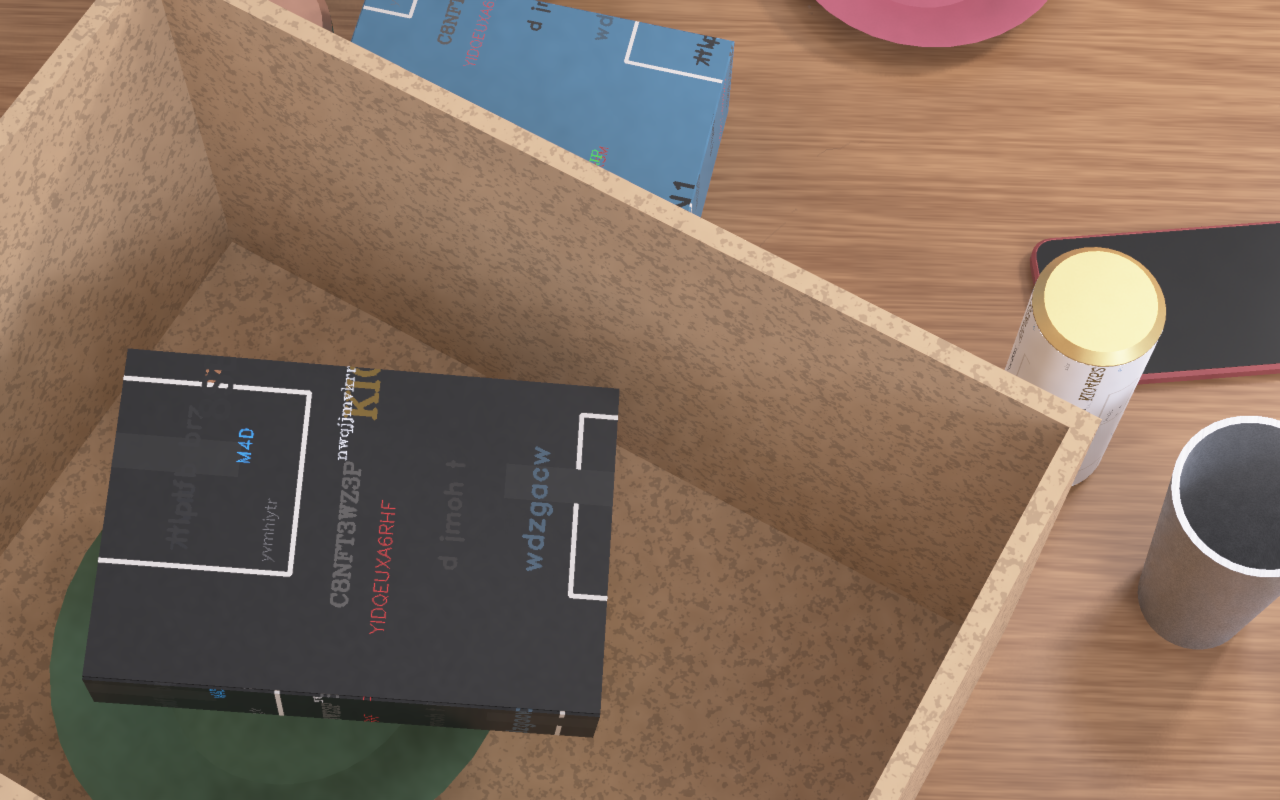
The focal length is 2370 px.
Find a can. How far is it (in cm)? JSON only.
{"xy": [1090, 336], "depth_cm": 92.9}
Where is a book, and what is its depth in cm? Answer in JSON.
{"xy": [355, 545], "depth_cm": 86.5}
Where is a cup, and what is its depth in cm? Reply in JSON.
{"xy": [1229, 522], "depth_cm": 100.6}
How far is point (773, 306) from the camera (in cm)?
85.9
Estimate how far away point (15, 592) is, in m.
1.017
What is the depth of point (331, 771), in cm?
91.7
